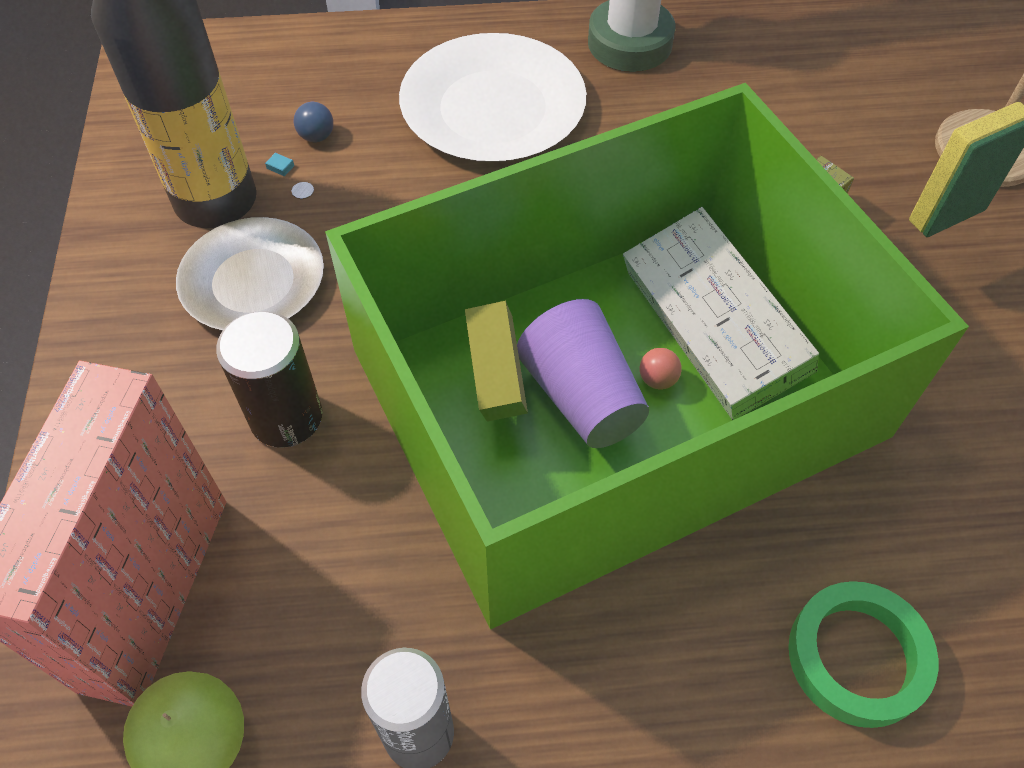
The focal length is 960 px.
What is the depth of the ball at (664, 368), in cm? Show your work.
Real size ≈ 3.6 cm
Edge pixels: (640, 368), (681, 368)
Apparent size = 681 - 640 = 41 px
Depth = focal length · real size / apparent size = 960 · 3.6 / 41 = 84.3 cm
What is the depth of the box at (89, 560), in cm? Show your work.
Real size ≈ 21.0 cm
Edge pixels: (44, 670), (160, 388)
Apparent size = √((160 - 44)² + (670 - 388)²) = 305 px
Depth = focal length · real size / apparent size = 960 · 21.0 / 305 = 66.1 cm
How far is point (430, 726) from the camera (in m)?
0.615
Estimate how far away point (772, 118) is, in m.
0.836
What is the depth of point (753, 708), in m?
0.733
